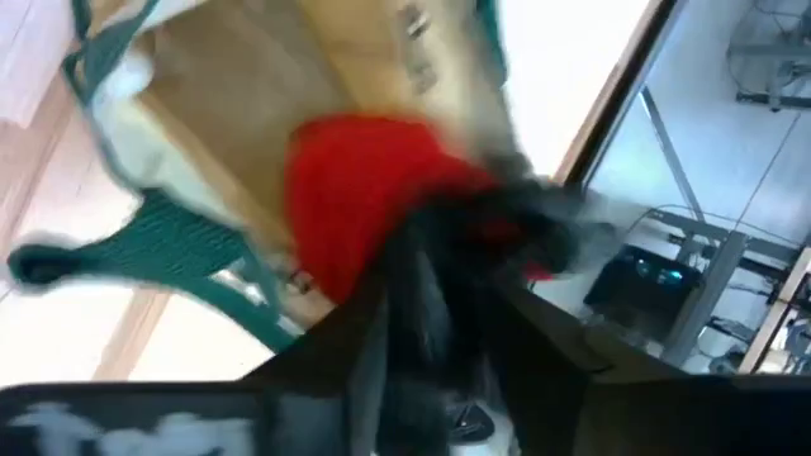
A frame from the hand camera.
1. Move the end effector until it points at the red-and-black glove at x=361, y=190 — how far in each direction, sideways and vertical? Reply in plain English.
Correction is 2.3 cm left and 2.3 cm up.
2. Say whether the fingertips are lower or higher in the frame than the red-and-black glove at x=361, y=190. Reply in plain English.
The fingertips are lower in the frame.
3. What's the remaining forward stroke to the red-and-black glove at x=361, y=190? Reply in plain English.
Close to 1.9 cm.
